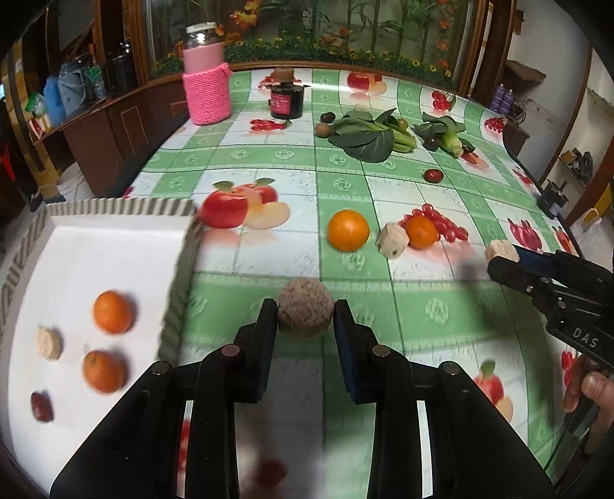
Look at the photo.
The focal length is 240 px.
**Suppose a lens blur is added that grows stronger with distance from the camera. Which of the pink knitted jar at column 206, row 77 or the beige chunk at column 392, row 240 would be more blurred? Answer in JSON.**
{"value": "the pink knitted jar"}

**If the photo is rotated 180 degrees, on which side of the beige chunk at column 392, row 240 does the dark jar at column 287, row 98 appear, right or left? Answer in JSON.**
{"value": "right"}

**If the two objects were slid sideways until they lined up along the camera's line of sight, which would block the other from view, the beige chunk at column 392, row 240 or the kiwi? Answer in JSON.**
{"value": "the beige chunk"}

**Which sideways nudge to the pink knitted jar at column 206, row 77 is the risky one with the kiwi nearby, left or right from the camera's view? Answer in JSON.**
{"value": "right"}

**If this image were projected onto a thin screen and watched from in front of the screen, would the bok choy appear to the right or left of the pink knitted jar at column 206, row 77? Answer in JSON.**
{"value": "right"}

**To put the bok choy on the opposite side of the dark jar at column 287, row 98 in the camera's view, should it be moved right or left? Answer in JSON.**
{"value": "left"}

